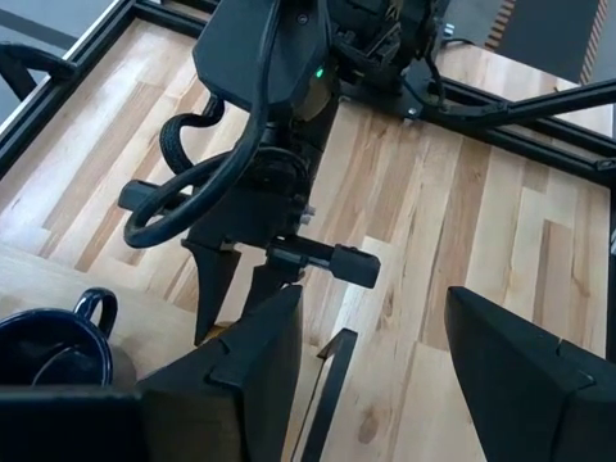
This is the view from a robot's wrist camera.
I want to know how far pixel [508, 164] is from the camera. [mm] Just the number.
555
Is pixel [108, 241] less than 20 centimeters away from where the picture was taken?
nope
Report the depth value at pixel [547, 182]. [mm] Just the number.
547
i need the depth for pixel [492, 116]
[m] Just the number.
0.542
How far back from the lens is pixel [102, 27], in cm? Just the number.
58.7
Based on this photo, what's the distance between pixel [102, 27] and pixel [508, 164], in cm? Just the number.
58.7
